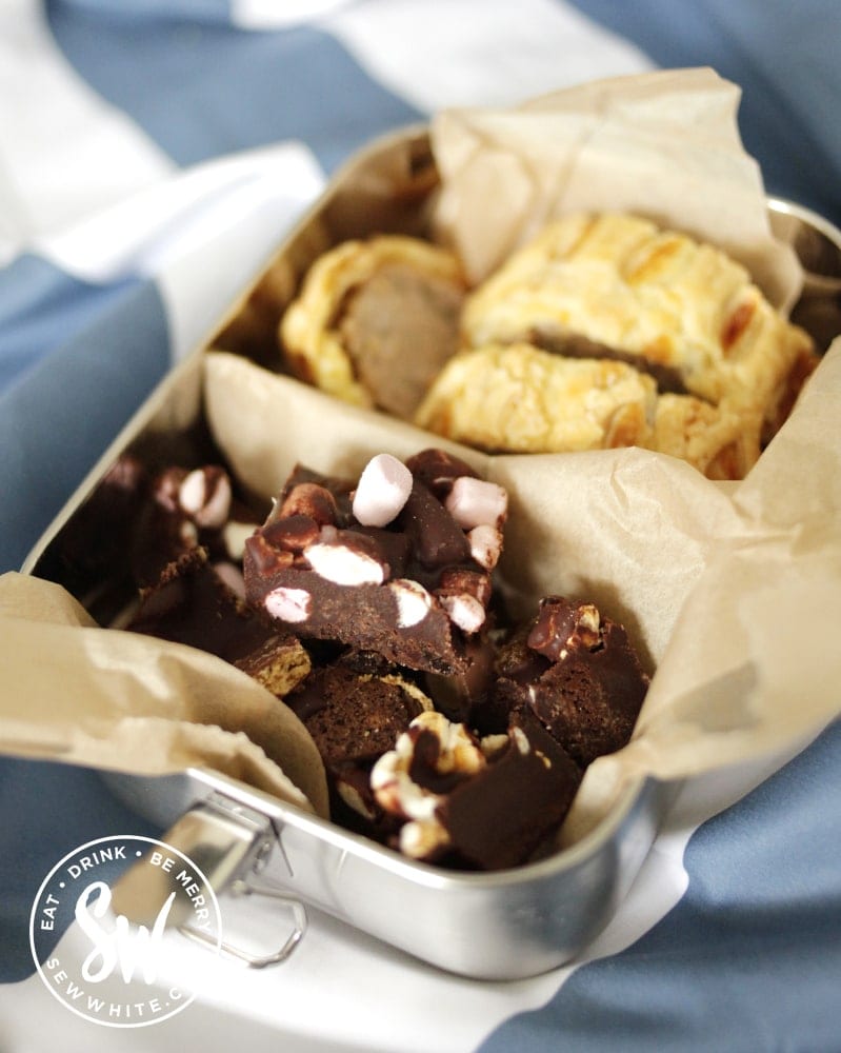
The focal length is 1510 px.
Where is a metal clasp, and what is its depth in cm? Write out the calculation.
Pixel: (237, 875)
Endpoints: (205, 799), (275, 964)
Size in pixels = sqrt((275 - 205)^2 + (964 - 799)^2) = 179 px
Physical size ≈ 3.4 cm
Distance = focal length * physical size / size in pixels = 1510 * 3.4 / 179 = 28.7 cm
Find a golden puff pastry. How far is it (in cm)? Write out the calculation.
Pixel: (645, 309)
Endpoints: (497, 271), (816, 359)
Size in pixels = sqrt((816 - 497)^2 + (359 - 271)^2) = 331 px
Physical size ≈ 8.3 cm
Distance = focal length * physical size / size in pixels = 1510 * 8.3 / 331 = 37.9 cm
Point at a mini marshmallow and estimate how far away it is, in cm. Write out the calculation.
Pixel: (344, 564)
Endpoints: (304, 552), (384, 577)
Size in pixels = sqrt((384 - 304)^2 + (577 - 552)^2) = 84 px
Physical size ≈ 1.7 cm
Distance = focal length * physical size / size in pixels = 1510 * 1.7 / 84 = 30.6 cm
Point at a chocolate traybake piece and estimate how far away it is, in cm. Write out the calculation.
Pixel: (382, 558)
Endpoints: (243, 567), (498, 554)
Size in pixels = sqrt((498 - 243)^2 + (567 - 554)^2) = 255 px
Physical size ≈ 5.3 cm
Distance = focal length * physical size / size in pixels = 1510 * 5.3 / 255 = 31.4 cm
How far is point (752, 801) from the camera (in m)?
0.325
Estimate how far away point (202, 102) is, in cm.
48.4
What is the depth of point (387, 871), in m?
0.276
